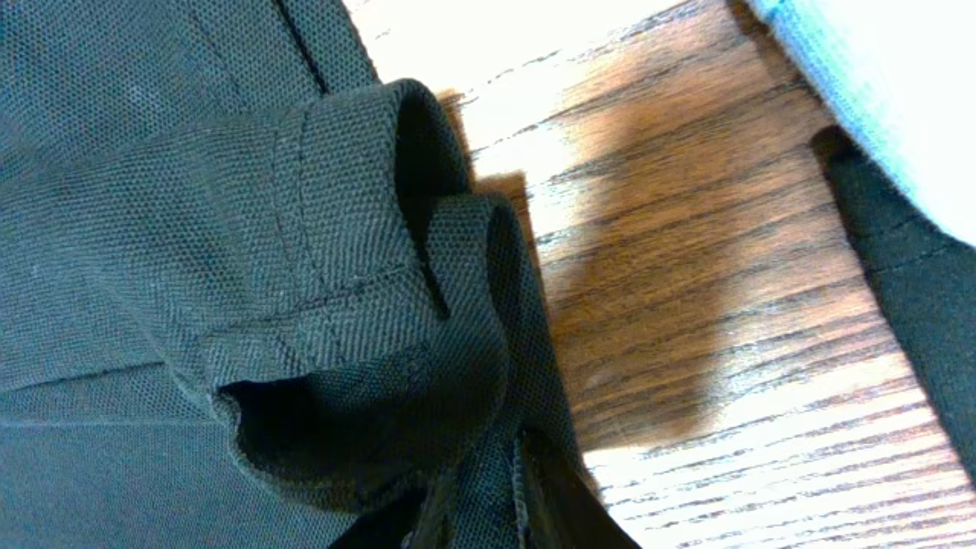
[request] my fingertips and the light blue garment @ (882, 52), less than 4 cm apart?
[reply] no
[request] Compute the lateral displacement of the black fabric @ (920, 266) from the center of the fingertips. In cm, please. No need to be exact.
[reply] right by 6
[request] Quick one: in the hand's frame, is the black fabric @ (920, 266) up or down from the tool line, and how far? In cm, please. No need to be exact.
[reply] up by 4
